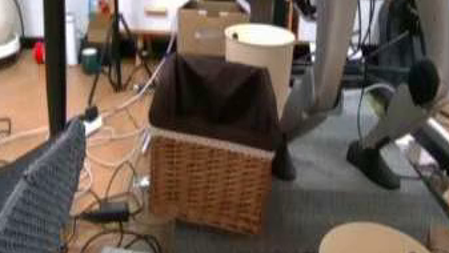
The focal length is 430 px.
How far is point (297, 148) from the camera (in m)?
1.518
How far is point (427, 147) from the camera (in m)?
1.577
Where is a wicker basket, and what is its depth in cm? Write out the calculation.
Location: (207, 181)
Edges: (150, 171), (267, 194)
Apparent size = √((267 - 150)² + (194 - 171)²) = 119 px
True size ≈ 29.4 cm
Distance = focal length · true size / apparent size = 430 · 29.4 / 119 = 106.2 cm
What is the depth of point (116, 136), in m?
1.812
